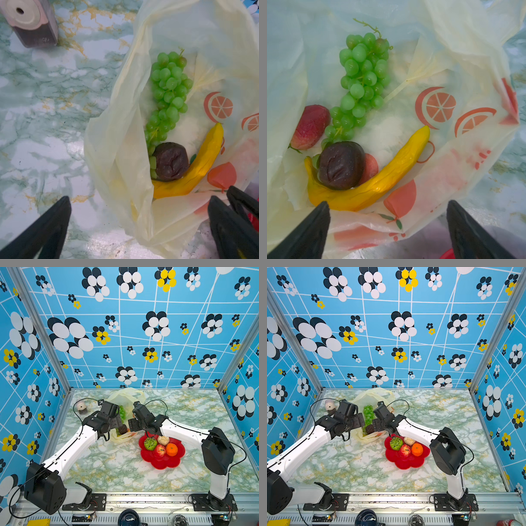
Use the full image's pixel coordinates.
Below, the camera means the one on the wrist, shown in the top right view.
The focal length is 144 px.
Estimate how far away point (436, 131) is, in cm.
21.3
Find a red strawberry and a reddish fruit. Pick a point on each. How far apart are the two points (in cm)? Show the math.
Red strawberry: pixel (311, 127), depth ≈ 20.9 cm
Reddish fruit: pixel (371, 167), depth ≈ 21.1 cm
Gap across the image ≈ 10.3 cm
Depth gap = 21.1 - 20.9 = 0.2 cm
Distance = sqrt(gap across the image^2 + depth gap^2) = sqrt(10.3^2 + 0.2^2) = 10.3 cm
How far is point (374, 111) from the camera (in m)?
0.232
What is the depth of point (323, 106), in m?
0.234
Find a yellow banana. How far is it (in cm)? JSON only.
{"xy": [371, 186], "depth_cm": 17.4}
